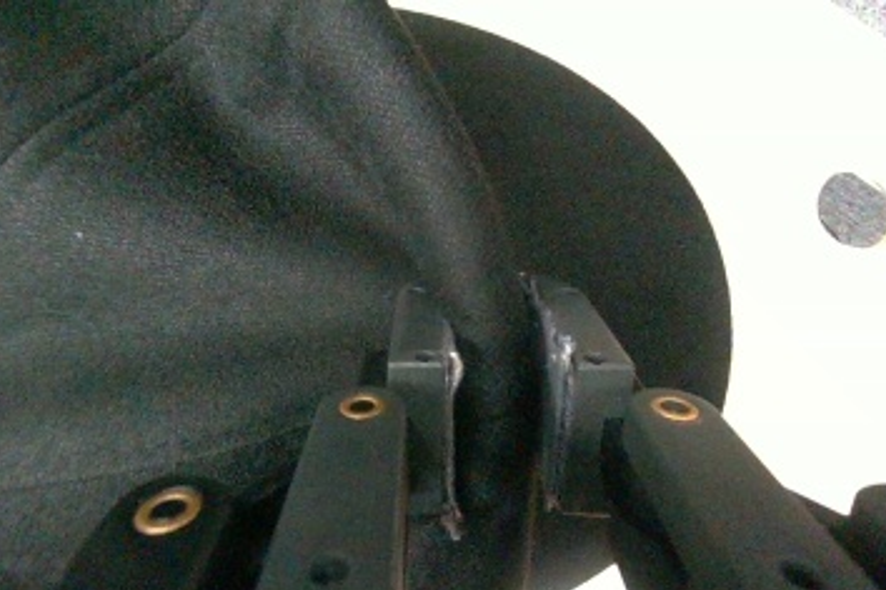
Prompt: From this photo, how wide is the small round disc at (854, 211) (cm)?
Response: 4.5 cm

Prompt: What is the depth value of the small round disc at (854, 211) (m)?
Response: 0.314 m

